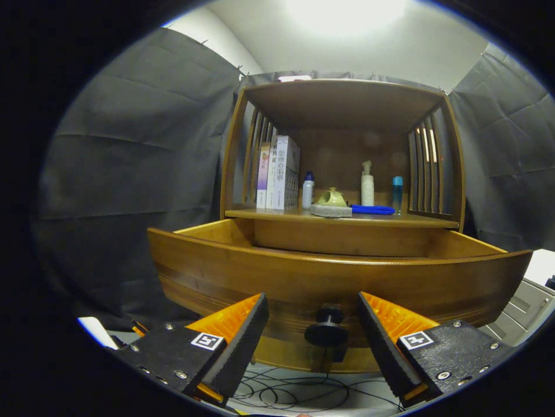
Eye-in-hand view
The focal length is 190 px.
Of point (207, 88) and point (302, 163), the camera is farther from point (207, 88).
Between point (192, 98) and point (455, 313), the more distant from the lens is point (192, 98).
Point (373, 275) lies at roughly 129 mm from the camera.
The distance of point (192, 98) from point (207, 88) is about 172 mm.
Point (258, 292) is farther from the camera than point (207, 340) by 102 mm.
